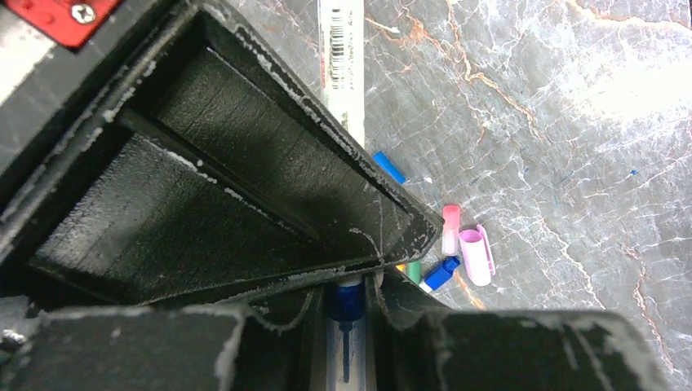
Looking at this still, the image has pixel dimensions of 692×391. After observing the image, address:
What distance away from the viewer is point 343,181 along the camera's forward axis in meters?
0.086

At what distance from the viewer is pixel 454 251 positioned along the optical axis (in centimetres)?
28.1

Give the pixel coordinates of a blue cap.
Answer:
(389, 166)

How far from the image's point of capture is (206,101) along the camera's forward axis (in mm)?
67

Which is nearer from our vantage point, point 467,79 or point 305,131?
point 305,131

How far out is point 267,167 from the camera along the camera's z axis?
3.00 inches

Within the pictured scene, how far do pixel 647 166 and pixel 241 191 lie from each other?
0.248 meters

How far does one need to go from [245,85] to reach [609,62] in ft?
0.729

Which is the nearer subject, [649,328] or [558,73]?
[558,73]

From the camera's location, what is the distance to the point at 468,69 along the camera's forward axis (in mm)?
232

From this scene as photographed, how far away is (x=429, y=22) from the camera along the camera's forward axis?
0.753 ft

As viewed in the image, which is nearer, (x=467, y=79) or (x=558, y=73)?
(x=558, y=73)

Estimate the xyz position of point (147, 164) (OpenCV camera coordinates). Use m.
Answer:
(-0.038, -0.006, 0.065)

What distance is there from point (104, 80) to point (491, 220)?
261 millimetres

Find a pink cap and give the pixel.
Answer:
(451, 224)

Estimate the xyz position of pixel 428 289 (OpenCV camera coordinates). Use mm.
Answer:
(66, 80, 302)

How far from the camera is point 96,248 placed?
6.5 centimetres

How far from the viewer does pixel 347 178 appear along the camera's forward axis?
86 millimetres
